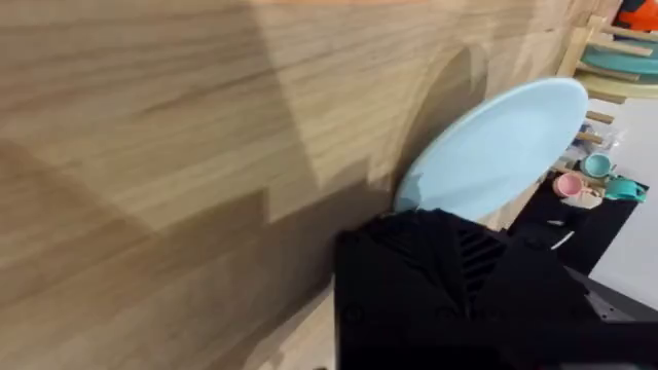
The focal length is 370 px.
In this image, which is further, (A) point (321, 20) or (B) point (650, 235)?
(B) point (650, 235)

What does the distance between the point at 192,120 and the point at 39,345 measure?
5.4cm

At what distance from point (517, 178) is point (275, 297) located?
0.152m

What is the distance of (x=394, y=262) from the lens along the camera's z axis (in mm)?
146

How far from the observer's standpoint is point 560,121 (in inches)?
7.54

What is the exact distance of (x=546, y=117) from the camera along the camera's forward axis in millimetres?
188

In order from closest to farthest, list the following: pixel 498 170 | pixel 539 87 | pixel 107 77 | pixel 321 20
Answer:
pixel 107 77 → pixel 321 20 → pixel 539 87 → pixel 498 170

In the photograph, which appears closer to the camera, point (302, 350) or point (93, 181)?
point (93, 181)

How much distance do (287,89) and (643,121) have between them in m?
1.780

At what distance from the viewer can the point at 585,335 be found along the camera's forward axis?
0.343 ft

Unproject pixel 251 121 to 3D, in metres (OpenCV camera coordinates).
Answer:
(-0.018, -0.017, 0.092)

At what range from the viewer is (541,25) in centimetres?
27.4

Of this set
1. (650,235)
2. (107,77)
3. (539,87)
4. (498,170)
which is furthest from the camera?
(650,235)

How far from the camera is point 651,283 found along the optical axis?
65.32 inches

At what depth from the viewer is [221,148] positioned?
89 millimetres

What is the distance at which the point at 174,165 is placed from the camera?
8.1 centimetres

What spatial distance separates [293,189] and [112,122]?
6.1cm

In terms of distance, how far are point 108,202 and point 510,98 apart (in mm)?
163

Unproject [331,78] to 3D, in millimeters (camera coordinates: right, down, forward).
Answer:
(2, -32, 110)

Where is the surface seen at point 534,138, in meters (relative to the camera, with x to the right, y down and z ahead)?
(0.109, -0.026, 0.196)

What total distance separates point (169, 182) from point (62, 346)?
1.60 inches

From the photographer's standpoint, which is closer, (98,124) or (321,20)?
(98,124)

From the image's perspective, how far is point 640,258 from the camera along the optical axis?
5.416 ft
